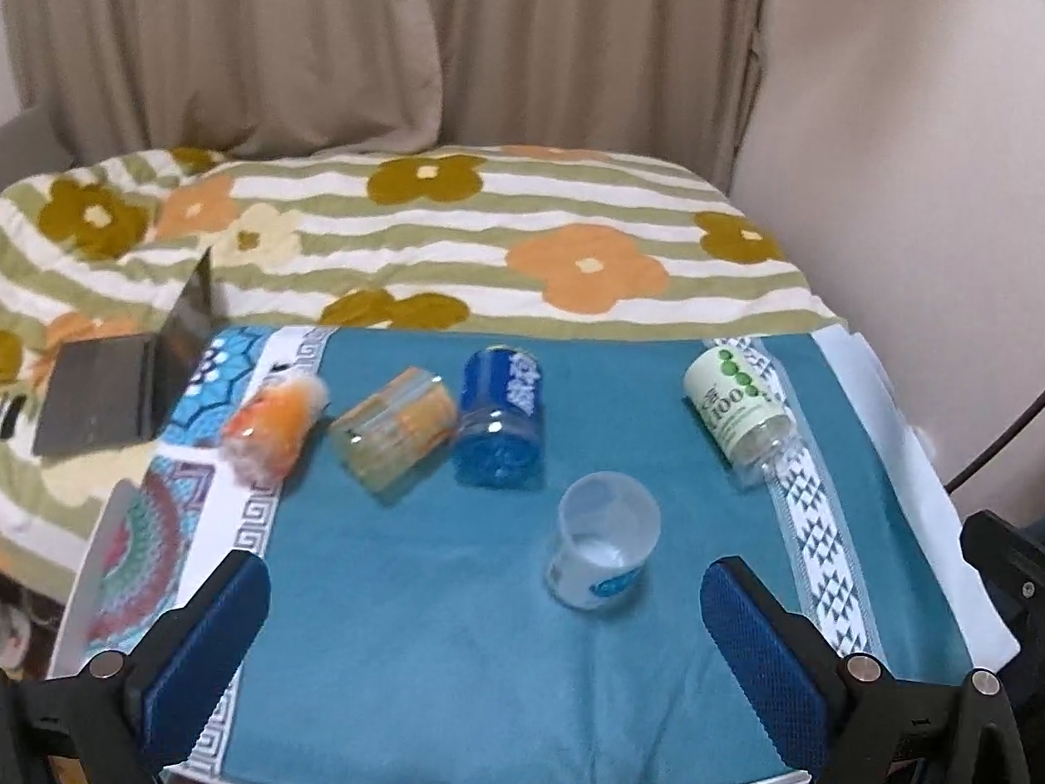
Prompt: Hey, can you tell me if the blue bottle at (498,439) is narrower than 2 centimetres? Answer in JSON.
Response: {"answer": false}

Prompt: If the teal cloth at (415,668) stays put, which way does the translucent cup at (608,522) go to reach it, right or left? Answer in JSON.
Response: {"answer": "left"}

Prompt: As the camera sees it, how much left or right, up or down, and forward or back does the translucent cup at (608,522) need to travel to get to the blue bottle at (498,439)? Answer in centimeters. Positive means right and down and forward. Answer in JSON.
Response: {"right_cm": -6.9, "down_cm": -5.1, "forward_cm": 3.2}

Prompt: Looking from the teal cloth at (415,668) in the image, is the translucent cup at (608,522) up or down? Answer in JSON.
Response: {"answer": "up"}

